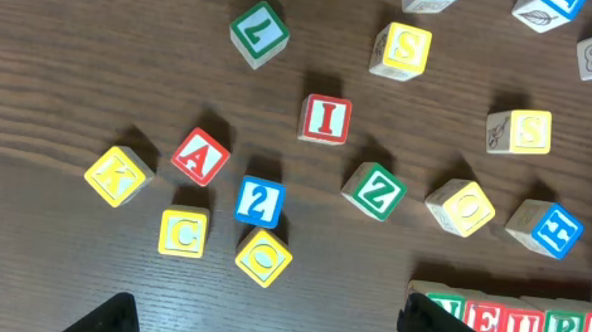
If you stretched a string from the spot at pixel (289,189) straight to the spot at pixel (125,180), how long would it be?
Answer: 11.6 centimeters
If you stretched a string from the spot at pixel (100,30) straight to the spot at pixel (372,286), how long would it be?
Answer: 27.8 centimeters
If you stretched a string from the spot at pixel (320,213) straight to the spot at pixel (336,98), how long would it be?
Answer: 8.7 centimeters
